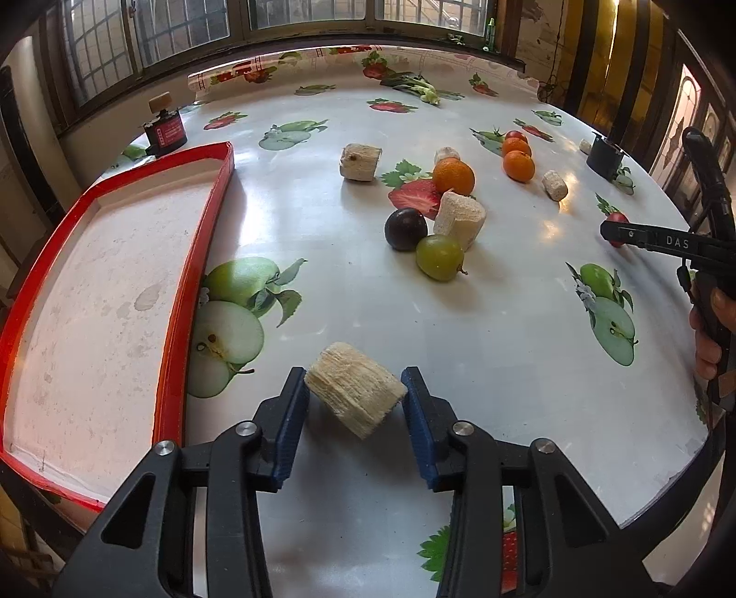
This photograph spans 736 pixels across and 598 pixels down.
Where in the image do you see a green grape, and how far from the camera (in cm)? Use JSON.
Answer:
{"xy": [439, 256], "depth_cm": 14.7}

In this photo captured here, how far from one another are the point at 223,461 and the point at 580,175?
474 mm

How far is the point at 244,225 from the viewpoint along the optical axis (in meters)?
0.193

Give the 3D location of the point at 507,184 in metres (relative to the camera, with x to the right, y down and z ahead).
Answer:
(0.152, -0.116, 0.233)

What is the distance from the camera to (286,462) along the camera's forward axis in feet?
0.249

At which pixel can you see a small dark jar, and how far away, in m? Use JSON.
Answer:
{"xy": [164, 129], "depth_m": 0.275}

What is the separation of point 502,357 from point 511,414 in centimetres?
3.1

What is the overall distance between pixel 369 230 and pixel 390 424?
0.408ft

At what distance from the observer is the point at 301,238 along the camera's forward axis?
0.182 meters

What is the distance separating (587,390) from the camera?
11.8 centimetres

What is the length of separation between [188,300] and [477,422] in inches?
6.09

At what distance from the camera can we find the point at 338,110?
0.346 metres

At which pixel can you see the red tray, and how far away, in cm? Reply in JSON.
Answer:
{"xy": [193, 258], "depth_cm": 13.8}

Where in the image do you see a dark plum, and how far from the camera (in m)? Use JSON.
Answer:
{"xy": [405, 229], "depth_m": 0.159}

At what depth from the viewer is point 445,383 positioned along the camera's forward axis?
0.127 meters

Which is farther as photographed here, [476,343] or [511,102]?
[511,102]

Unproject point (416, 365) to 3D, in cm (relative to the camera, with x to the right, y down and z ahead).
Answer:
(3.1, 3.1, 13.2)

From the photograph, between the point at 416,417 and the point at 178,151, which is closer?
the point at 416,417

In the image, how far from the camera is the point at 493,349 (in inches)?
5.36

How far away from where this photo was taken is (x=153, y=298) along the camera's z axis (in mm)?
150

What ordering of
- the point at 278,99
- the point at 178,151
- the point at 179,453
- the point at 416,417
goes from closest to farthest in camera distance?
the point at 179,453 < the point at 416,417 < the point at 178,151 < the point at 278,99
